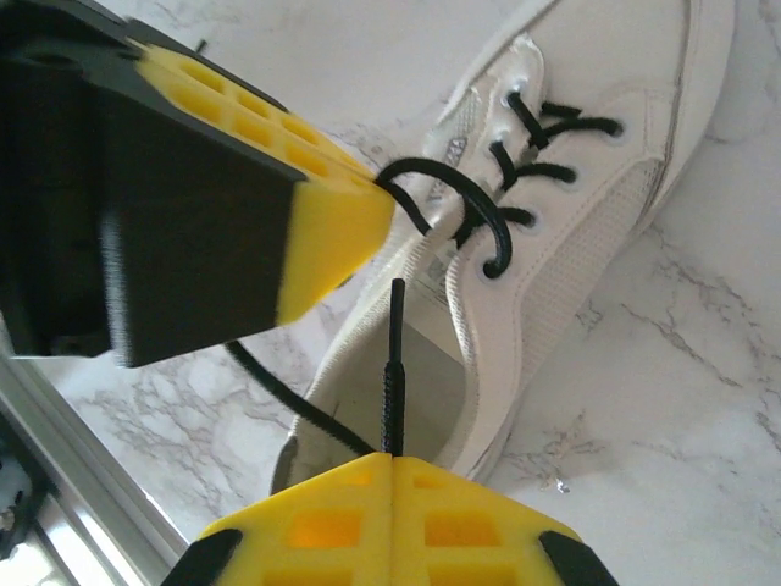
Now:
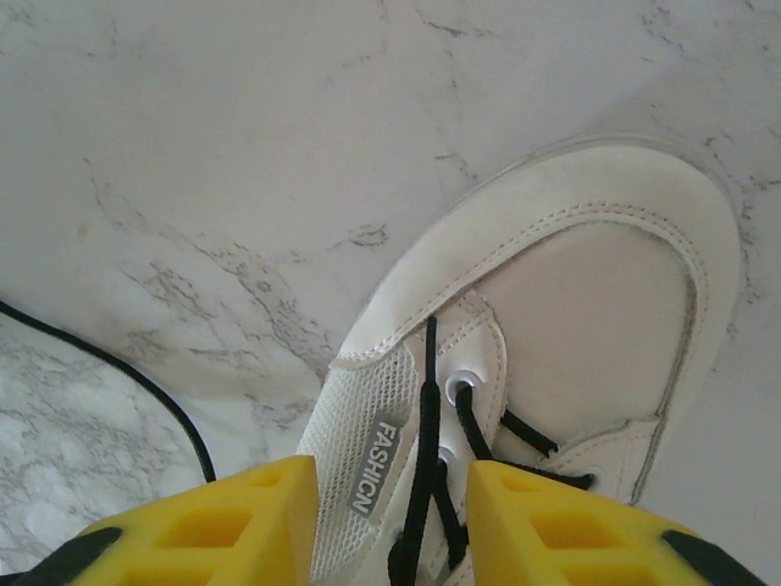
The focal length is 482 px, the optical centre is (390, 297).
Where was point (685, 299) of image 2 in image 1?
out of view
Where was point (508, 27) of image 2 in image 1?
out of view
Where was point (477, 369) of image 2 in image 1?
[523, 76]
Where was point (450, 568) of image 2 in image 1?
[504, 191]
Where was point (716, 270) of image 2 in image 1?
out of view
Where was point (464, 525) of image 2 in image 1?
[514, 165]
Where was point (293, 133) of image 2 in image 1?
[400, 37]
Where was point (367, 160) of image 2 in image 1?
[452, 41]
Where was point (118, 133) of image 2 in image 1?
[285, 67]
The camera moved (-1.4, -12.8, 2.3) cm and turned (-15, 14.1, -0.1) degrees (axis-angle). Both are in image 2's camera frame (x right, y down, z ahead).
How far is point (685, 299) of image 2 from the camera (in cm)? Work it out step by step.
In image 1: out of view, so can't triangulate
Depth by eye ≈ 11.0 cm
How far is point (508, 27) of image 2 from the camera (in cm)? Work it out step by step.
In image 1: out of view, so can't triangulate
Depth by eye ≈ 14.9 cm
